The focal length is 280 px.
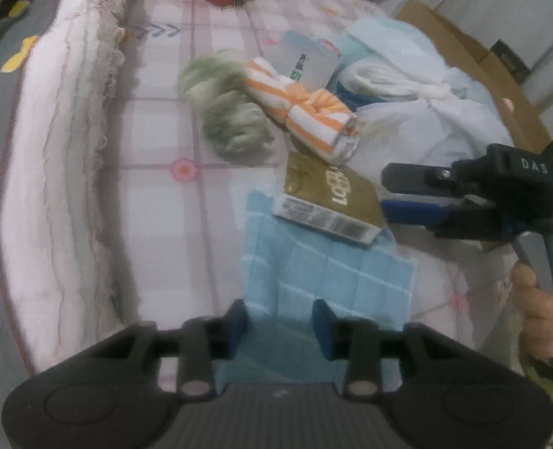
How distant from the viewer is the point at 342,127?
186 mm

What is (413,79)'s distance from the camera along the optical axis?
0.680 feet

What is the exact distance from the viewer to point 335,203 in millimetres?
178

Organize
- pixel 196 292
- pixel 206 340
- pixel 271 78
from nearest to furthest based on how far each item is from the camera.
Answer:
pixel 206 340
pixel 196 292
pixel 271 78

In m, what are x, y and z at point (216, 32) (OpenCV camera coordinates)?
(-0.073, -0.233, 0.277)

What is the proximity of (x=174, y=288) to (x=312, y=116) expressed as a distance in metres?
0.152

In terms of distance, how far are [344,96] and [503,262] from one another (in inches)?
11.57

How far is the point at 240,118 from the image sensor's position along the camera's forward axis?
0.187 meters

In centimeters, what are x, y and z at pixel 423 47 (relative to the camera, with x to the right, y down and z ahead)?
(14.6, -18.1, 21.3)

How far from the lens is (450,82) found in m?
0.202

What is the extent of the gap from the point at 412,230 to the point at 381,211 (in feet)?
0.252

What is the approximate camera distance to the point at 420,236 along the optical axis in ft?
0.806

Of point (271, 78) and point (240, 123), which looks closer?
point (240, 123)

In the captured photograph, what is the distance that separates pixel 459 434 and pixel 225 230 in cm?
17.3

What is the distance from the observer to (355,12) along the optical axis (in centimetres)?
44.3

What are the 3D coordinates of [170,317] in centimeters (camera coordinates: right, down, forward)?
(-6.4, 5.5, 15.3)

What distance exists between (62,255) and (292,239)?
138 mm

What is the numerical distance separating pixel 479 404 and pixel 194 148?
0.722 ft

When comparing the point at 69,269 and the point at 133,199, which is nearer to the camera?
the point at 69,269

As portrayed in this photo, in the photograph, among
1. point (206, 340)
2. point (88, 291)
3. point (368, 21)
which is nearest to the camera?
point (206, 340)

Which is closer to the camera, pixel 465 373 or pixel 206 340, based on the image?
pixel 465 373

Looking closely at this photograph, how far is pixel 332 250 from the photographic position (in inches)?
7.65

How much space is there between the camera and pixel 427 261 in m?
0.238
